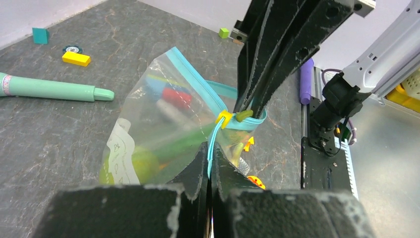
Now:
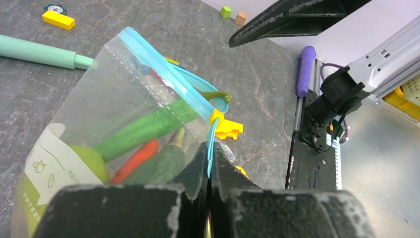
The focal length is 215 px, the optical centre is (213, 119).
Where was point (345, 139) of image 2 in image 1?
[354, 140]
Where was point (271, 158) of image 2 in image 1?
[283, 165]
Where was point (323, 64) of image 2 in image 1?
[322, 71]
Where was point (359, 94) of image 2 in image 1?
[357, 97]
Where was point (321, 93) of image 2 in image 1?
[323, 98]
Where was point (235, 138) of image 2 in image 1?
[247, 149]
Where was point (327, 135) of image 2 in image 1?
[335, 138]
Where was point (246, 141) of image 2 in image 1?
[258, 151]
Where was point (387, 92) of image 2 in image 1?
[388, 90]
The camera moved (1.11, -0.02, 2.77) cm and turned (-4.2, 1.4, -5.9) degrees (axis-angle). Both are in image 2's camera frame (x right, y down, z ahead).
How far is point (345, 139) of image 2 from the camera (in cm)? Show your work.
In image 1: (354, 140)
Lens distortion: small
With the camera's turn undone = (354, 140) rotated by (4.2, -1.4, 5.9) degrees = (344, 138)
Shift in x = 344 - 345 = -1 px, too small to triangulate
Estimated depth ≈ 55.4 cm
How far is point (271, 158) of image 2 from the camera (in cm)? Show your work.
In image 1: (283, 165)
Lens distortion: small
With the camera's turn undone = (283, 165) rotated by (4.2, -1.4, 5.9) degrees = (272, 155)
Shift in y = 155 - 158 = -3 px, too small to triangulate
Estimated depth ≈ 44.5 cm
